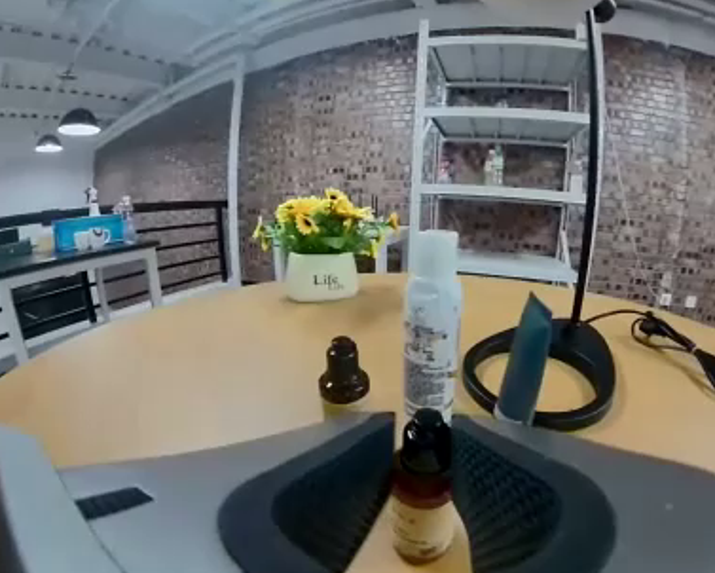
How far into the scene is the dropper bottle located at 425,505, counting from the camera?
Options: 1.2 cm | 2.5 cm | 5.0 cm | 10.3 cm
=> 10.3 cm
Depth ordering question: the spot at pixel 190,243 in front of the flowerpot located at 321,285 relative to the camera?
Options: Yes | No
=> No
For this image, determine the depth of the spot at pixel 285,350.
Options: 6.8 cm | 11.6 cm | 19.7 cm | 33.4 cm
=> 33.4 cm
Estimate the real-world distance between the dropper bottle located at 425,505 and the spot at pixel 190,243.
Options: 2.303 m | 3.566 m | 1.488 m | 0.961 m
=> 3.566 m
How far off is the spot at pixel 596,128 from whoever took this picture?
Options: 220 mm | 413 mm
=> 220 mm
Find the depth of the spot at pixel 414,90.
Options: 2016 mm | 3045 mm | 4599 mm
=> 2016 mm
